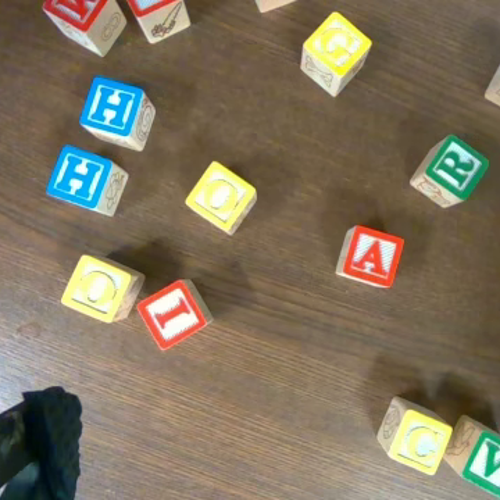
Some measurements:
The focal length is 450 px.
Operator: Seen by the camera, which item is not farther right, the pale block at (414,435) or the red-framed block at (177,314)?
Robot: The red-framed block
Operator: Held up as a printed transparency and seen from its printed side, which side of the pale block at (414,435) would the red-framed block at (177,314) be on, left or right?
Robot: Left
